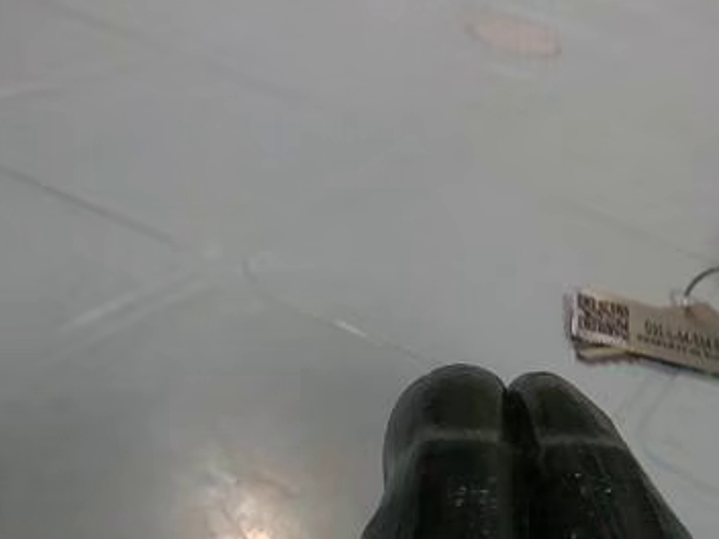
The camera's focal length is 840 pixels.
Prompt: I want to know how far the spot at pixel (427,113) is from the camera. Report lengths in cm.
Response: ~33.3 centimeters

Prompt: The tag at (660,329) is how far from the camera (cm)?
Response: ~22.2 centimeters

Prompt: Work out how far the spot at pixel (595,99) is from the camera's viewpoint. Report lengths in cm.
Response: ~38.6 centimeters

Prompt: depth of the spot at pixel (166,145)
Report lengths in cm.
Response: ~27.0 centimeters

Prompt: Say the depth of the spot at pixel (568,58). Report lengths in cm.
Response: ~43.1 centimeters

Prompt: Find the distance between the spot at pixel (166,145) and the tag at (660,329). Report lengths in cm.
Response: ~16.1 centimeters

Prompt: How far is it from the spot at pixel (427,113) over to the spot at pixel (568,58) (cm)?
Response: ~13.6 centimeters

